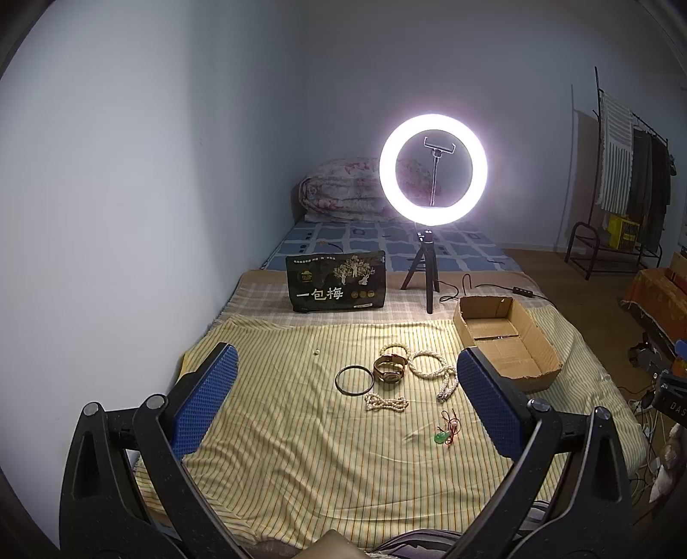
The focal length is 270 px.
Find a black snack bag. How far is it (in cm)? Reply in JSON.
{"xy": [323, 282], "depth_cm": 62.7}
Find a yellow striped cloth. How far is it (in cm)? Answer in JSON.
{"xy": [292, 461], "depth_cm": 30.8}
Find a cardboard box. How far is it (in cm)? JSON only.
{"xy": [497, 325], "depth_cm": 55.5}
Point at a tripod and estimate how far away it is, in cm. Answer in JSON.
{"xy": [425, 255], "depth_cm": 63.6}
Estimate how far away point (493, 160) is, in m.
1.608
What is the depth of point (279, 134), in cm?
105.0
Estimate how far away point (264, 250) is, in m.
0.983
